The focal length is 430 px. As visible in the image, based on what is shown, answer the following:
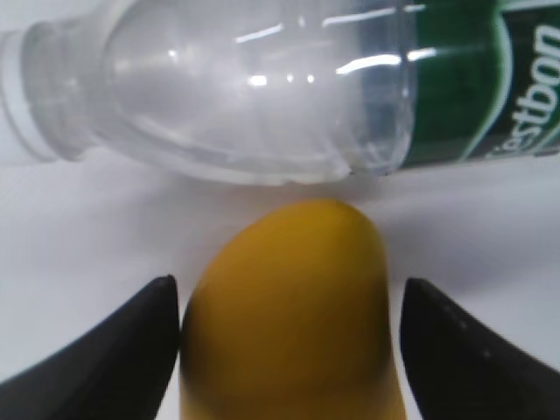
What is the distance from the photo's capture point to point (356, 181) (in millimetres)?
139

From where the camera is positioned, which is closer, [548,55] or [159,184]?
[548,55]

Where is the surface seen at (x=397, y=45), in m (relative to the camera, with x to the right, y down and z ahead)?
(0.021, -0.027, 0.077)

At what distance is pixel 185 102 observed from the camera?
0.085 m

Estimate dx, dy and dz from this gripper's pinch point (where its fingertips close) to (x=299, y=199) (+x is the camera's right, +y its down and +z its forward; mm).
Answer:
(4, -34, 20)

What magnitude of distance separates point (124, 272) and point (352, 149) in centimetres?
9.1

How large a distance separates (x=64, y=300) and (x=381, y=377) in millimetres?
105

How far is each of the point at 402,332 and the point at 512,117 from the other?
0.064 meters

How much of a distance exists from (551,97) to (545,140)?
0.045 ft

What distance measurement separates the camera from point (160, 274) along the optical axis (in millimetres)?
144

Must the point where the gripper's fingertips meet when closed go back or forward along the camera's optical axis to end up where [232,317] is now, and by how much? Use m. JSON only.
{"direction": "back", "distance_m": 0.019}

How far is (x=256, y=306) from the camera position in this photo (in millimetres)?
99

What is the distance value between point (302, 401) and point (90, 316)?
0.087 meters

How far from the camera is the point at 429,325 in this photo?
0.329ft

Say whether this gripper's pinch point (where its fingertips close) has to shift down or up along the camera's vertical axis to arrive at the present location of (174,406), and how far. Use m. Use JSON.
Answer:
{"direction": "down", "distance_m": 0.041}

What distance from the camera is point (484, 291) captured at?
5.89 inches

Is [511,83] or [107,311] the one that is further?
[107,311]

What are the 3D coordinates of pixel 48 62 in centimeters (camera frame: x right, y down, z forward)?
(-4.7, -2.7, 8.8)

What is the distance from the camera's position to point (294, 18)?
77 mm

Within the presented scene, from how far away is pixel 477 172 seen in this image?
139mm

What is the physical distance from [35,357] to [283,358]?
0.338 ft

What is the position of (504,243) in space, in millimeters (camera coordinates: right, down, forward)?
(75, 16, 146)

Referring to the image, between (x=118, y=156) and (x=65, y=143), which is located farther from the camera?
(x=118, y=156)

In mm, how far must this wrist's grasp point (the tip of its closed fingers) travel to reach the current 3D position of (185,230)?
46

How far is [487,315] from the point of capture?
0.498 ft
